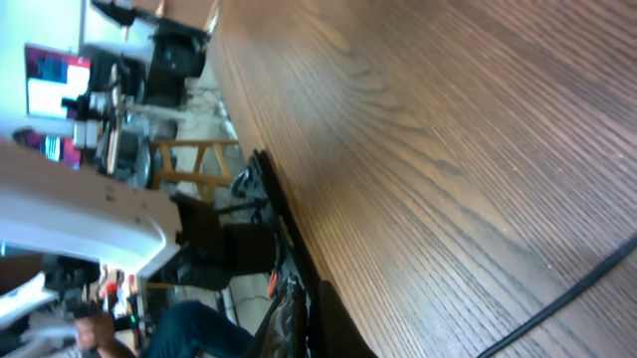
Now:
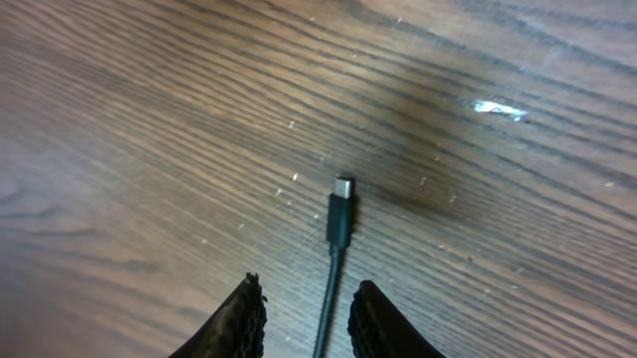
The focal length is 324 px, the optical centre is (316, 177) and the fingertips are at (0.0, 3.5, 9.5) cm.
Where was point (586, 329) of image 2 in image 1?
out of view
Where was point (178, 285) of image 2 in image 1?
[471, 191]
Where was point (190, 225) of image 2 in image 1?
[509, 153]
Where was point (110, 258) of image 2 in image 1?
[426, 153]
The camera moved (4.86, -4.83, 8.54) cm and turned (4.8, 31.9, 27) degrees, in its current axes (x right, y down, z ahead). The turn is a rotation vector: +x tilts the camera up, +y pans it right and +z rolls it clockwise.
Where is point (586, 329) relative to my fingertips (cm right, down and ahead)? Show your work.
In image 1: out of view, so can't triangulate
Depth by eye: about 11.4 cm
Right of the camera = (x - centre x) * depth / focal length = (586 - 316) * 11.4 / 324 = 9.5 cm
Down from the camera = (y - centre y) * depth / focal length = (329 - 177) * 11.4 / 324 = 5.3 cm
Offset = (right, down, depth) - fingertips = (9.5, 5.3, 11.4) - (0.0, 3.5, 9.5) = (9.5, 1.8, 1.9) cm
Between the fingers? no
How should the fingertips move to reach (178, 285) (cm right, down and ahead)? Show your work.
In image 1: (471, 191)
Lens distortion: small
Without the rotation = (471, 191) rotated by (-4.8, -31.9, -27) degrees = (283, 190)
Shift in x = 283 - 178 = 105 px
Pixels from centre = 283 - 316 = -33 px
Depth = (focal length * move right - pixels from centre * move ahead) / shift = (324 * 4.86 - (-33) * 8.54) / 105 = (1574.64 - (-281.82)) / 105 = 1856.46 / 105 = 17.7 cm
Right of the camera = (x - centre x) * depth / focal length = (178 - 316) * 17.7 / 324 = -7.5 cm
Down from the camera = (y - centre y) * depth / focal length = (285 - 177) * 17.7 / 324 = 5.9 cm
Offset = (right, down, depth) - fingertips = (-7.5, 5.9, 17.7) - (0.0, 3.5, 9.5) = (-7.5, 2.4, 8.2) cm
Between the fingers? no
